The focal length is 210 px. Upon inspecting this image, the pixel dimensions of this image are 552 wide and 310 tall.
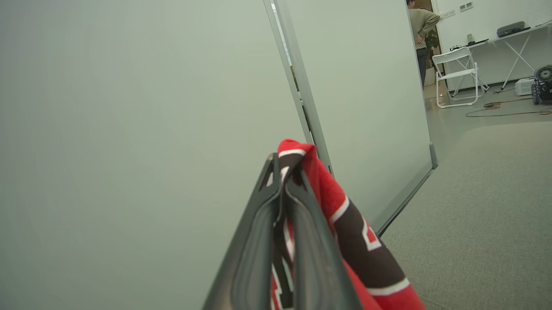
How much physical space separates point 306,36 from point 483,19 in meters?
3.886

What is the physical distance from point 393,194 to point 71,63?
1.243 m

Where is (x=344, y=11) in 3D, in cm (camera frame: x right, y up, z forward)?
(27.3, 55.1, 83.4)

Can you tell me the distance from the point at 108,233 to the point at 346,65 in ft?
2.959

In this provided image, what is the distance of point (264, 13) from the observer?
2.021ft

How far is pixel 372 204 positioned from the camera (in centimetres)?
93.9

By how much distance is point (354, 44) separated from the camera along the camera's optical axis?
2.851 feet

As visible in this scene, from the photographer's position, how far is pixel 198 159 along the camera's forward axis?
503 mm

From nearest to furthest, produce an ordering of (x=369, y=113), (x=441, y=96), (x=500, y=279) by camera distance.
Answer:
(x=500, y=279) < (x=369, y=113) < (x=441, y=96)

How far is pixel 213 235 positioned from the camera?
52.5 cm

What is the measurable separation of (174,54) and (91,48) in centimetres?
15.0

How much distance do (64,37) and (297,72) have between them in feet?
1.884

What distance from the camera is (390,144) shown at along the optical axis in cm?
103.2

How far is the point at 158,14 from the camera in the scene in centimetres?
44.4

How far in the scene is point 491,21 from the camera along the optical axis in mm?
2787

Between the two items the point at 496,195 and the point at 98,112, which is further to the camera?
the point at 496,195

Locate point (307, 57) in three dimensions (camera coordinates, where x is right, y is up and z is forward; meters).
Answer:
(0.105, 0.311, 0.720)

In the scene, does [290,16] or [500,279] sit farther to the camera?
[290,16]

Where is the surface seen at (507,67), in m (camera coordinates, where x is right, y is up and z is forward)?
(3.317, 1.147, 2.824)

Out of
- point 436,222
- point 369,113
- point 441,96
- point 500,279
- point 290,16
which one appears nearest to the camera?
point 500,279

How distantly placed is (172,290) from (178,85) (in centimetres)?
47.1

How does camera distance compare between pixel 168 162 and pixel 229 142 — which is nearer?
pixel 168 162

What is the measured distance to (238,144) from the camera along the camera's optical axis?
0.568 metres
